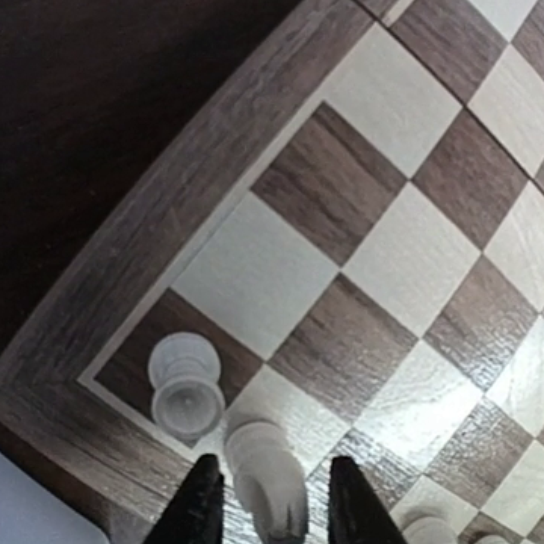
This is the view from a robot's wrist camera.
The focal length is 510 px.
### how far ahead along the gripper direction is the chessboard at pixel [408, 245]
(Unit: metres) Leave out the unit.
0.05

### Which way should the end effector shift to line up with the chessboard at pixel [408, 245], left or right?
right

